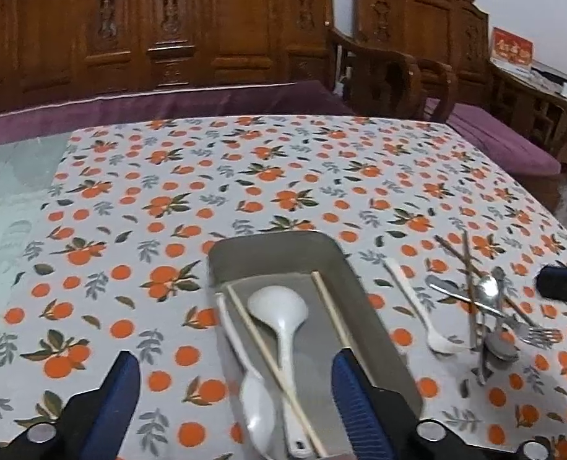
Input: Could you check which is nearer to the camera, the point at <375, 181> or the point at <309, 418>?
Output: point at <309, 418>
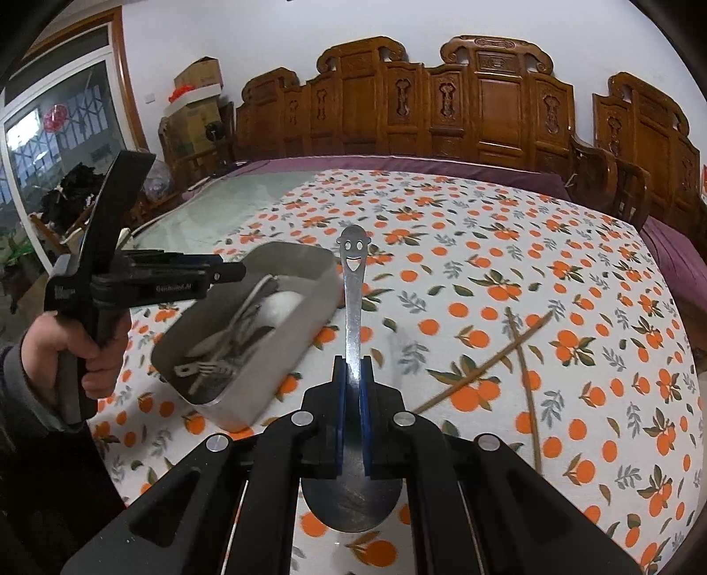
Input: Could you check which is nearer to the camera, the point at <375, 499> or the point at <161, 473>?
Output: point at <375, 499>
